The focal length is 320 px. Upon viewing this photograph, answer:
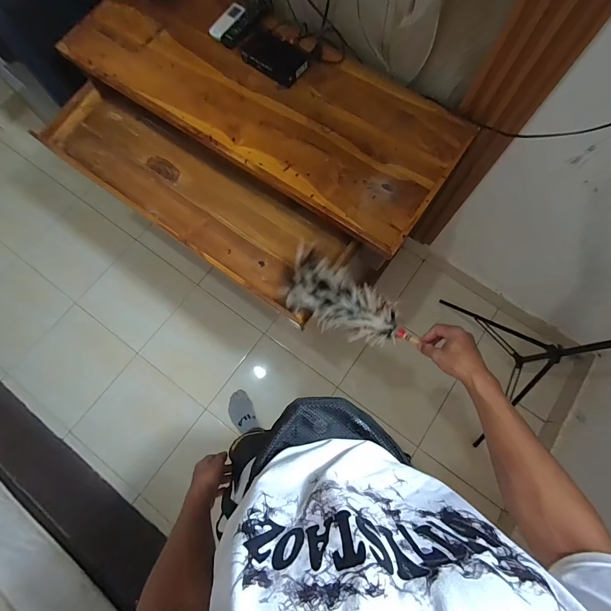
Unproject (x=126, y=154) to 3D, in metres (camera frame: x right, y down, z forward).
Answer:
(-0.565, -0.477, 1.010)

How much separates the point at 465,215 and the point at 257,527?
4.374 feet

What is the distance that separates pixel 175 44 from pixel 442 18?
2.448 feet

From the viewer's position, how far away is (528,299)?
1353mm

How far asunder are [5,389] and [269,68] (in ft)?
5.531

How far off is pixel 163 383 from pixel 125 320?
1.178ft

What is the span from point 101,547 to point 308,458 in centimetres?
105.4

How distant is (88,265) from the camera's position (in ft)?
5.191

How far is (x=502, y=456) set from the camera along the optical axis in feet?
1.437

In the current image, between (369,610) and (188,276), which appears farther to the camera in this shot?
(188,276)

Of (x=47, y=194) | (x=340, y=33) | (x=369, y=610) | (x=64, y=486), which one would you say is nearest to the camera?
(x=369, y=610)

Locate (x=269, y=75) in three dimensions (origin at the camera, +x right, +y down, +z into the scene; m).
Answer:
(-0.102, -0.651, 0.905)

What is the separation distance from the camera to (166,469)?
1.318 meters

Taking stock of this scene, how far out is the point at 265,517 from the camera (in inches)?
11.79

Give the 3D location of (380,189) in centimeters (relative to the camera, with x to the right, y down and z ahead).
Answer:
(18.9, -29.2, 80.8)

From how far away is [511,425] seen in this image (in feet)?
1.464

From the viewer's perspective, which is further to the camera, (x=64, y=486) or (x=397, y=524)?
(x=64, y=486)

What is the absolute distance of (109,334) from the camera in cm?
152.1

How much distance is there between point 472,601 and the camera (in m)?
0.203

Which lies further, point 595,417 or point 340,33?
point 595,417

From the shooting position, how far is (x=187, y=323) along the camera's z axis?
4.995 ft

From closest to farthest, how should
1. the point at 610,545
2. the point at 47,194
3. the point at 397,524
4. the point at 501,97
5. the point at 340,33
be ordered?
the point at 397,524
the point at 610,545
the point at 501,97
the point at 340,33
the point at 47,194

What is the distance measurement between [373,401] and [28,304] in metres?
1.726
